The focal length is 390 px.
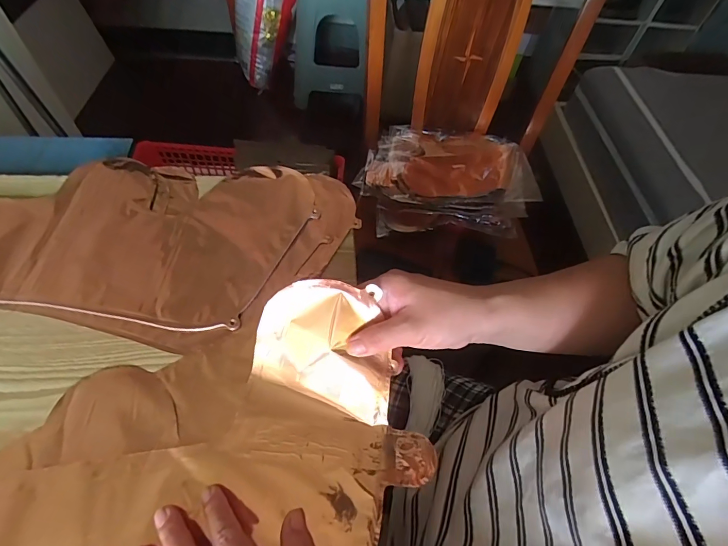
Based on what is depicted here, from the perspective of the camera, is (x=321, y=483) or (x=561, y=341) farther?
(x=561, y=341)

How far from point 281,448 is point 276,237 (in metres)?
0.214

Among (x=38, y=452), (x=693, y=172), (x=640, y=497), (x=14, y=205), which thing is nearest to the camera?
(x=640, y=497)

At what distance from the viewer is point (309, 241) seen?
0.422 m

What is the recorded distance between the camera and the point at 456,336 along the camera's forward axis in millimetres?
301

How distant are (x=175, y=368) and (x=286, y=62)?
185.5cm

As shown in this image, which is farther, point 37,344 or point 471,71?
point 471,71

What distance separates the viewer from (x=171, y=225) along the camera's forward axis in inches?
16.53

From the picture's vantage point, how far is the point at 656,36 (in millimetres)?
1991

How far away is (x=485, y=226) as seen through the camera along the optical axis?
0.773m

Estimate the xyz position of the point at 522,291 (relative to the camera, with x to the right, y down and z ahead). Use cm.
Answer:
(13.1, 1.5, 32.0)

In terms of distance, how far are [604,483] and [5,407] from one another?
0.438 meters

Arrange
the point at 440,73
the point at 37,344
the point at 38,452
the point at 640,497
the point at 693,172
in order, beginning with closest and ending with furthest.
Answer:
the point at 640,497, the point at 38,452, the point at 37,344, the point at 440,73, the point at 693,172

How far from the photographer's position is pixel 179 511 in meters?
0.278

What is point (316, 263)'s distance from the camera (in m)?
0.407

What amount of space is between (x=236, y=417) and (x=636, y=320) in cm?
34.6

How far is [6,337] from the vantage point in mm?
346

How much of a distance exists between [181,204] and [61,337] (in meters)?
0.174

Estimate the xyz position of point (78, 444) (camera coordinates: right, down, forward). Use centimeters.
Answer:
(-22.2, 13.3, 30.1)

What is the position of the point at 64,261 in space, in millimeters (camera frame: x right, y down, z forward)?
(-298, -11, 386)

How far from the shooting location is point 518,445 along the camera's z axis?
32.2 centimetres

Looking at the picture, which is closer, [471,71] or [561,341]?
[561,341]

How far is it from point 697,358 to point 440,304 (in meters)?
0.150
